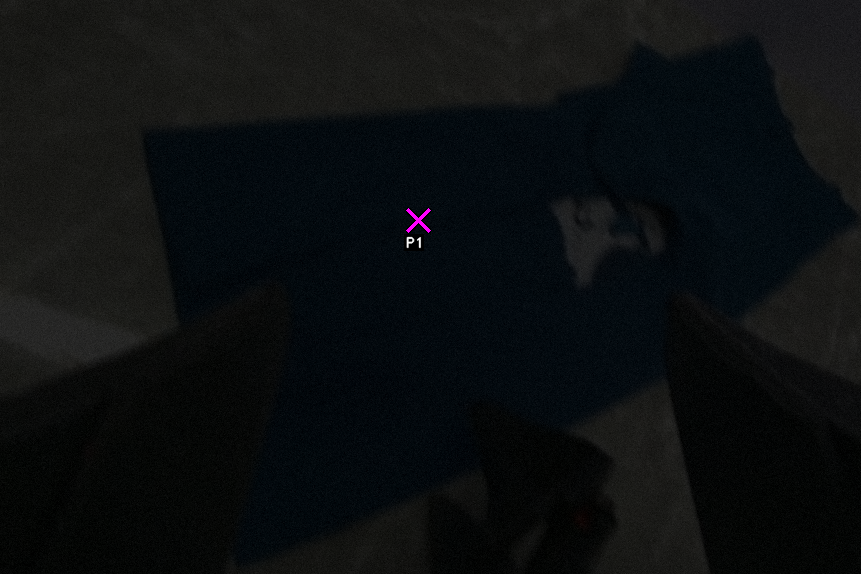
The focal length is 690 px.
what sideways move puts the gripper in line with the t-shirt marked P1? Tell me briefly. My estimate is 5.2 cm to the left.
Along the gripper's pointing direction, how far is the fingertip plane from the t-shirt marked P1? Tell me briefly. About 21.3 cm, forward only.
